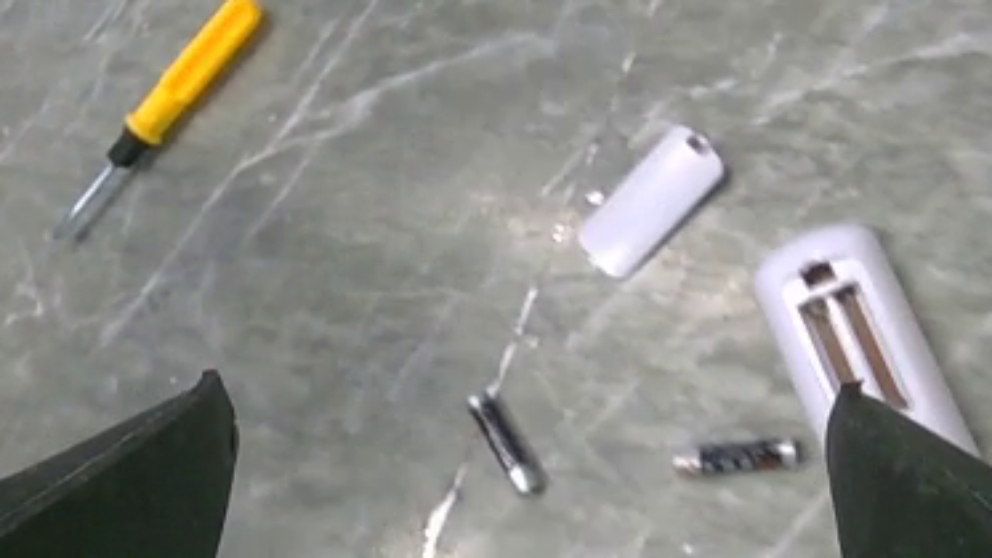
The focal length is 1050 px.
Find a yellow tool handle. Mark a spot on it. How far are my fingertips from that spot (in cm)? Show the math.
Where the fingertips would meet: at (524, 417), depth ≈ 14.9 cm
Yellow tool handle: at (238, 19), depth ≈ 48.1 cm
Forward = object depth - fingertip depth = 48.1 - 14.9 = 33.2 cm
Right of the fingertips ≈ -14.4 cm
Down from the fingertips ≈ -14.1 cm
Straight-line distance = √(forward² + right² + down²) = √(33.2² + (-14.4)² + (-14.1)²) = 38.8 cm
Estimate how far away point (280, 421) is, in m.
0.441
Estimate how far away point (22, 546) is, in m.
0.095
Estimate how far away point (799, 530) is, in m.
0.355
